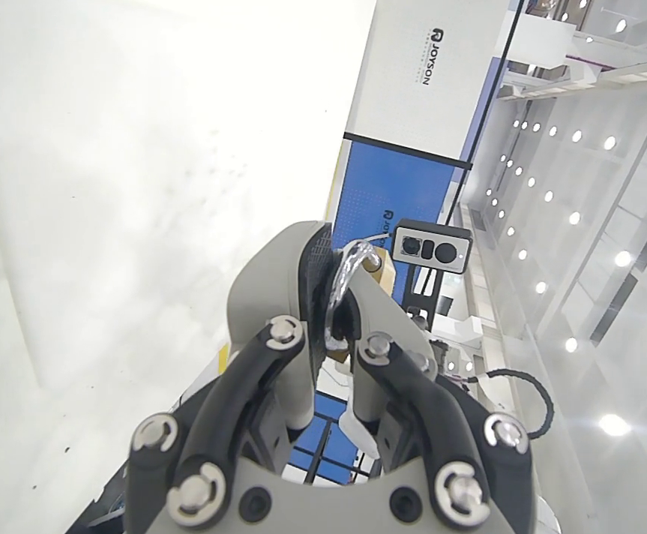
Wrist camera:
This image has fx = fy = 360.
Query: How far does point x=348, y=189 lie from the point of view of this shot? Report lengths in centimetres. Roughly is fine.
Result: 330 centimetres
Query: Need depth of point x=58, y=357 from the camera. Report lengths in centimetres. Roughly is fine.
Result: 21 centimetres
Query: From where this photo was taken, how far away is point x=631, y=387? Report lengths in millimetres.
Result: 4084 millimetres
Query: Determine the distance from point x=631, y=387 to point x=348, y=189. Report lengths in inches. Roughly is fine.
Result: 166 inches
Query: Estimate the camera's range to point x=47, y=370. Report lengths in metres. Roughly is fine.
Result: 0.20 metres
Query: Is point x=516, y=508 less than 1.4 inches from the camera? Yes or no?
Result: no
